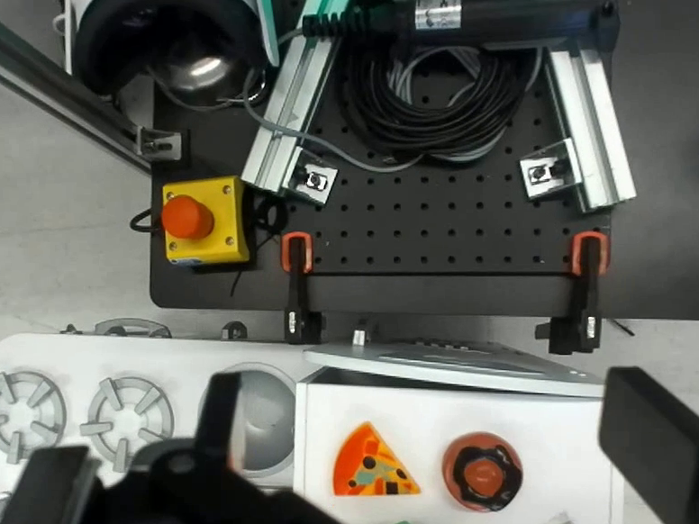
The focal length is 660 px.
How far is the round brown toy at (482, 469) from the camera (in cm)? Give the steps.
True size ~ 5.9 cm
Edges: (482, 432), (482, 510)
Size in pixels = 510 - 432 = 78 px
Depth = focal length * true size / size in pixels = 660 * 5.9 / 78 = 49.9 cm
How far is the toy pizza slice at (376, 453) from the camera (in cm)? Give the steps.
True size ~ 5.2 cm
Edges: (376, 431), (376, 495)
Size in pixels = 495 - 431 = 64 px
Depth = focal length * true size / size in pixels = 660 * 5.2 / 64 = 53.6 cm
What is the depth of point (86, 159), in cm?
149.3
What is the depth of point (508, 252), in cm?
61.9
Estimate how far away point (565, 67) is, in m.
0.57
